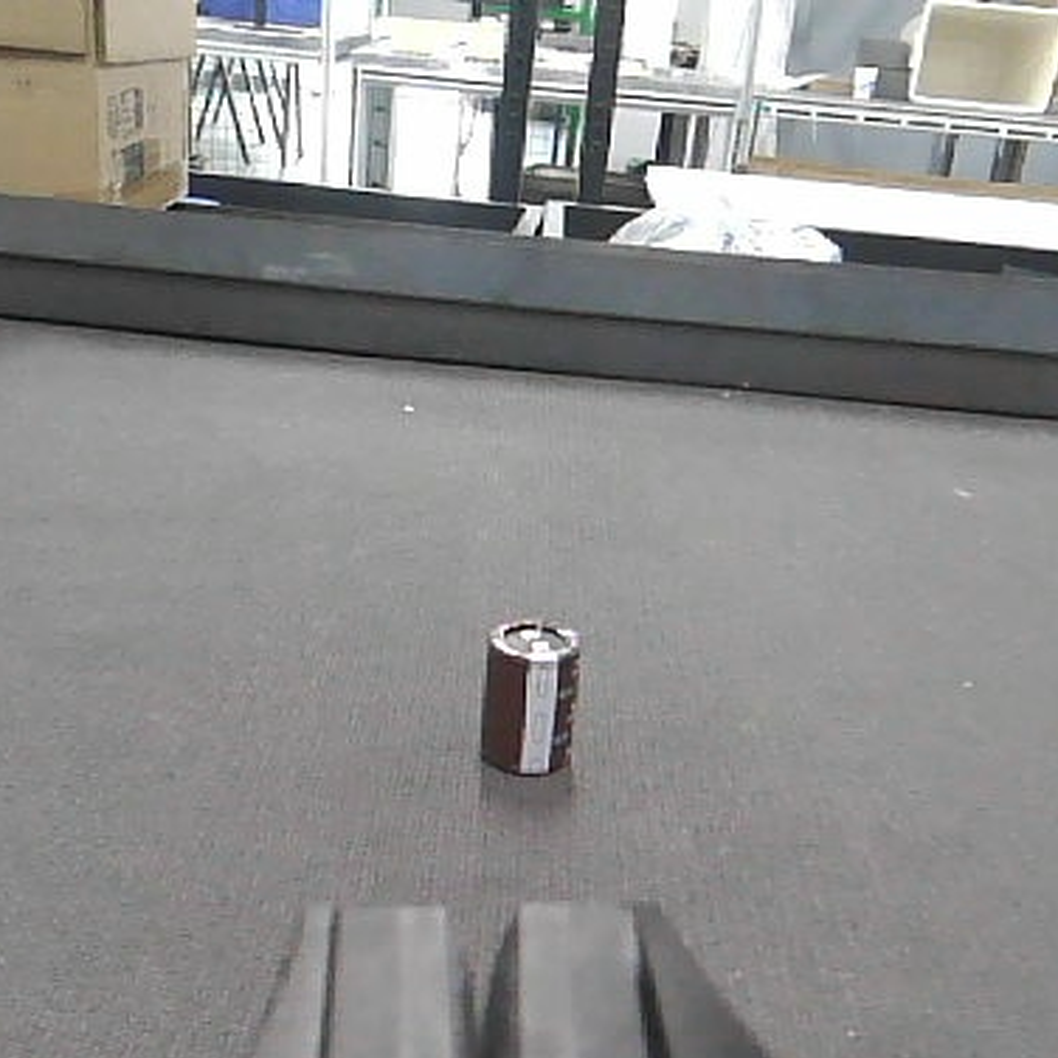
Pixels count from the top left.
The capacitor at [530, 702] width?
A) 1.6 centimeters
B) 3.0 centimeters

B)

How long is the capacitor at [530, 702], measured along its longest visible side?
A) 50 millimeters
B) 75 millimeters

A)

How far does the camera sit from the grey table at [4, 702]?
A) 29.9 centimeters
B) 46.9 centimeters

B)

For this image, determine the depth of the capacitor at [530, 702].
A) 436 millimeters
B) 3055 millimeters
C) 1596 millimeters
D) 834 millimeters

A)

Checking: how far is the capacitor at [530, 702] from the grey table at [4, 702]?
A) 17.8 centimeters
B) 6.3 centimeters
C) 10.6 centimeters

A)

